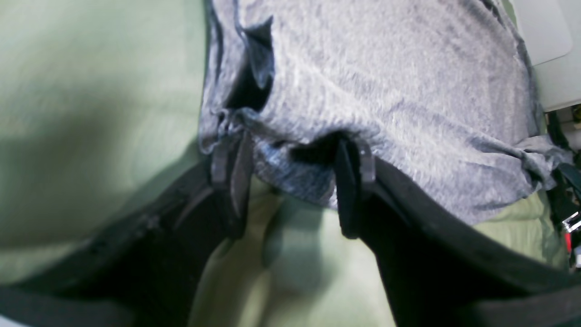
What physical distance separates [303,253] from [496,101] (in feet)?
1.013

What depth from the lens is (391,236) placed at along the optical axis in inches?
2.88

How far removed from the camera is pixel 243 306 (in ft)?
0.339

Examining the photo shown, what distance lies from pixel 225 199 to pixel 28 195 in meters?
0.060

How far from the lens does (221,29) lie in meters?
0.109

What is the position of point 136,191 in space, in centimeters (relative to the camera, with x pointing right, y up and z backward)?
(-5.8, -0.9, -9.0)

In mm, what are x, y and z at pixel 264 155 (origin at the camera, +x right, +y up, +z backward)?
(-14, 5, -111)

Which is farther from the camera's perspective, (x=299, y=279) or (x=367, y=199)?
(x=299, y=279)

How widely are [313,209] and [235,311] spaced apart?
5.6cm

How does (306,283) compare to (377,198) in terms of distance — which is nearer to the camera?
(377,198)

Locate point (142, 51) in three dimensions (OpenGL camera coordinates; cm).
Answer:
(-6.1, 4.5, -9.7)

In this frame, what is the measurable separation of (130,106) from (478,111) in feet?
0.961

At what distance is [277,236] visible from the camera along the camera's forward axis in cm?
11.6

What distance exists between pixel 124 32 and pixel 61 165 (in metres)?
0.055

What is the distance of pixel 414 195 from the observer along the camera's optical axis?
0.235 feet

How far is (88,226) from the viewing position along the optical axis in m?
0.081

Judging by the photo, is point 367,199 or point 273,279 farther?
point 273,279

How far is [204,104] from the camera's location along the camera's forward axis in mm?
104

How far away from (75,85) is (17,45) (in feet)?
0.062

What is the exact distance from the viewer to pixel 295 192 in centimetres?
11.7

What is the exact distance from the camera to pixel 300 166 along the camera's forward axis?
4.56 inches
